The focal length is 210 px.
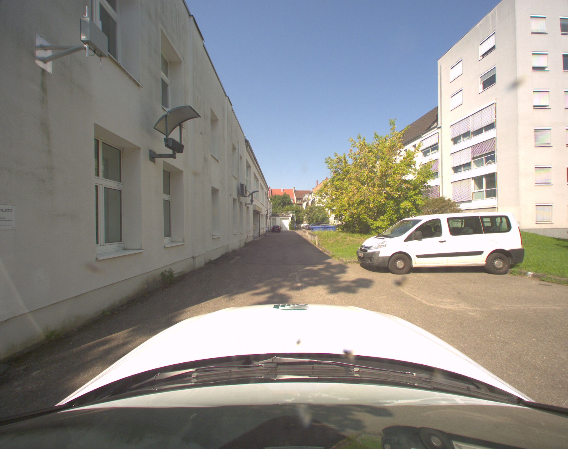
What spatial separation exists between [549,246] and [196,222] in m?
17.7

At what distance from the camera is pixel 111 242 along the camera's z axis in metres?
4.42

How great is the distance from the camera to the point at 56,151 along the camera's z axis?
300 centimetres

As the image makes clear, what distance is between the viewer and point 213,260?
9243 mm

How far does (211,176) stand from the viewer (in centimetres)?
938

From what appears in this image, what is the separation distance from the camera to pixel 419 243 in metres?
6.65

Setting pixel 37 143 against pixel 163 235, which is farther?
pixel 163 235

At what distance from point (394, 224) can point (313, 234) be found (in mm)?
10258

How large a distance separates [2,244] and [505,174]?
2728 centimetres

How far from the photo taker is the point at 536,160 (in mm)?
17239

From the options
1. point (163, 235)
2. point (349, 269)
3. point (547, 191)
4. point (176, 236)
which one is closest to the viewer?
point (163, 235)

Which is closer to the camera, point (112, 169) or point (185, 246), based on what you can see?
point (112, 169)

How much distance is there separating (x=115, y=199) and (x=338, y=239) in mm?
12852

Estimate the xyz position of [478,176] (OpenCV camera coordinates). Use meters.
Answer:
(18.29, -4.45, 20.35)

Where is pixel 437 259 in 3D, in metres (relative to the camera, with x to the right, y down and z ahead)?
(4.67, 1.11, 6.64)

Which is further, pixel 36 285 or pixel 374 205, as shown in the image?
pixel 374 205

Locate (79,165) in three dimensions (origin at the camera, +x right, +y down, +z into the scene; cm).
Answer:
(-324, -89, 331)

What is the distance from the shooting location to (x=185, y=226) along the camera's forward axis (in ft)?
22.6

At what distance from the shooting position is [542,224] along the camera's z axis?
676 inches

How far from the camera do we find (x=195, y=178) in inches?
292

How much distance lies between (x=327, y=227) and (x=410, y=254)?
15848mm

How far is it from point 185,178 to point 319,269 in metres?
5.40

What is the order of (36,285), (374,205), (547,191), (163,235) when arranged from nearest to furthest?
1. (36,285)
2. (163,235)
3. (374,205)
4. (547,191)
